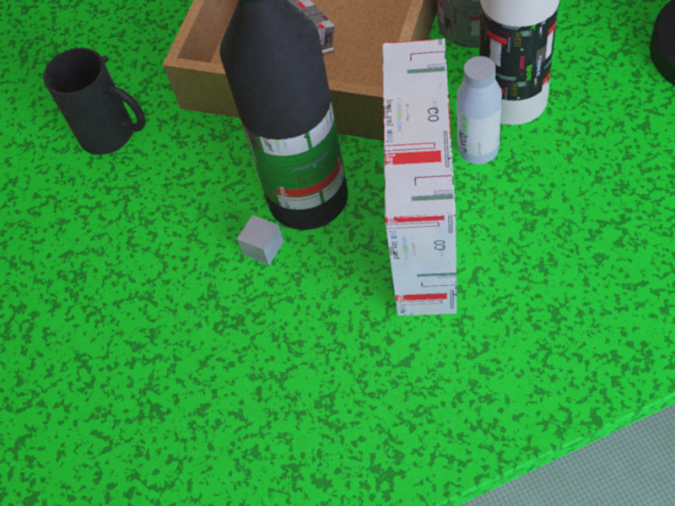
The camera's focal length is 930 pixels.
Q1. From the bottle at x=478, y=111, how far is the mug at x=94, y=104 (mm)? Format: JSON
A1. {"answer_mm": 408}

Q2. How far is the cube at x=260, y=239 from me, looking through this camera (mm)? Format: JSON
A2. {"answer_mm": 945}

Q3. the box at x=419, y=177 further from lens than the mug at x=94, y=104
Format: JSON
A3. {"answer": false}

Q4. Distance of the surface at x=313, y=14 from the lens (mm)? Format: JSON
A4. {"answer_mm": 1086}

